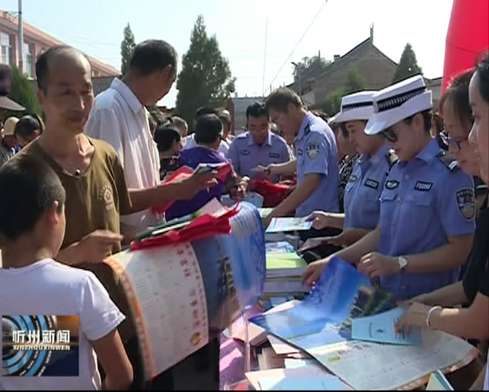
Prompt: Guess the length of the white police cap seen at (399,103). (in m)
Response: 0.27

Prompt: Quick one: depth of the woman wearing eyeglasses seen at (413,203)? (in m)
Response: 3.00

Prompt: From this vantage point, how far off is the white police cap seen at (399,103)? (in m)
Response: 3.11

